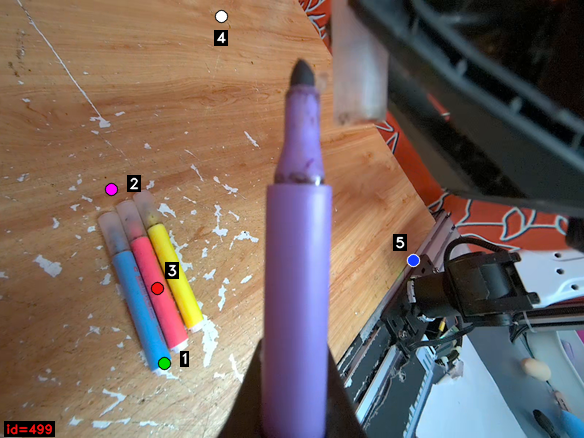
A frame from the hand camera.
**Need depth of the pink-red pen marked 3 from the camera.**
21.2cm.

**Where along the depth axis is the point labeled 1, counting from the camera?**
19.7cm.

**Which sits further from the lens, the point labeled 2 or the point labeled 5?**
The point labeled 5.

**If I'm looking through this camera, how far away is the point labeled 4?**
41.7cm.

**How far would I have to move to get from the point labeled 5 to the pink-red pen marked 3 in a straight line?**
43.5cm.

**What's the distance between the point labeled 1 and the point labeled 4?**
49.1cm.

